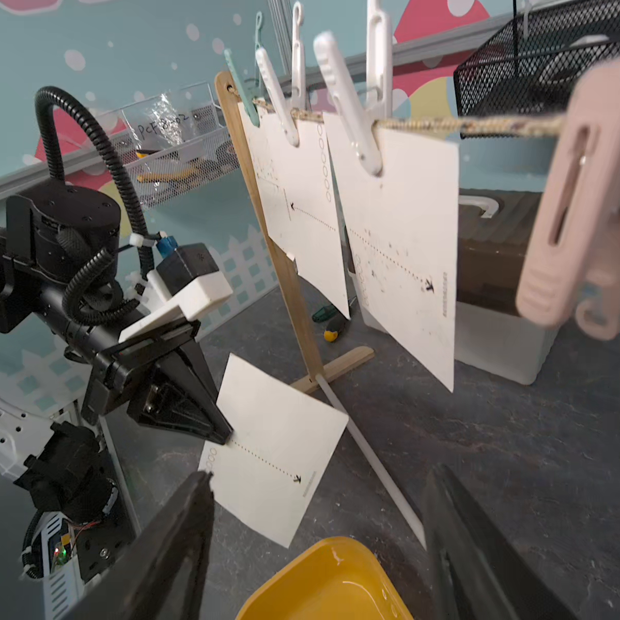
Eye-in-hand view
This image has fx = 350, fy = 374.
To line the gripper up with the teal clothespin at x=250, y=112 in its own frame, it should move 0.059m to the left and 0.089m up.
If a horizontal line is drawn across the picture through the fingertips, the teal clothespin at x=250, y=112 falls above it.
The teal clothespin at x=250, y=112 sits 0.304m from the gripper's fingertips.
